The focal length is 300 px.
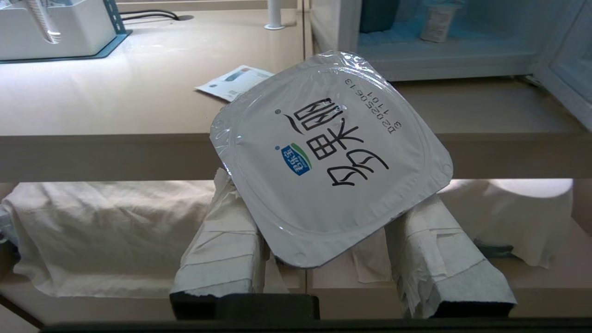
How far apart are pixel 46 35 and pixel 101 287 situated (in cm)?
61.3

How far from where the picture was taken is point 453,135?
16.80 inches

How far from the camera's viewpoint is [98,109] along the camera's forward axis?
485 mm

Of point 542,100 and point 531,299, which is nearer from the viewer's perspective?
point 542,100

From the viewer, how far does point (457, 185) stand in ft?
2.230

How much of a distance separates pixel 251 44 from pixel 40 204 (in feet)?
2.195

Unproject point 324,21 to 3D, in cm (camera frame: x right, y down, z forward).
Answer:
(4.9, -26.3, 54.1)

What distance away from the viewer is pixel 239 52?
0.659 meters

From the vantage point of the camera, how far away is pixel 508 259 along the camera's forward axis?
0.803 metres

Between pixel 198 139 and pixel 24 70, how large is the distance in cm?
48.2

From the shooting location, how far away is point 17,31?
617 millimetres

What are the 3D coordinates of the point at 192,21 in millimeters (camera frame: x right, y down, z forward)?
(-302, -421, 861)

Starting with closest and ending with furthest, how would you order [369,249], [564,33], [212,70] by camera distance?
[564,33], [212,70], [369,249]

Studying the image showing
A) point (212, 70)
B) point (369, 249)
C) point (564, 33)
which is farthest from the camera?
point (369, 249)

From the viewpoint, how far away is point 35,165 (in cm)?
46.9

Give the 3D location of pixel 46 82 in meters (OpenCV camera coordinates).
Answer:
(-0.478, -0.161, 0.568)

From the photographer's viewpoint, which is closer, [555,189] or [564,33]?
[564,33]

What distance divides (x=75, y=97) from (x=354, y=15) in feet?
1.601

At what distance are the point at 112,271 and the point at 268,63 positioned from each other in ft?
2.233

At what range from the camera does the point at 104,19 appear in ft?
2.301

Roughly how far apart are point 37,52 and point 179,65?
1.070 ft

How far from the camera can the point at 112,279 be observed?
0.787 m
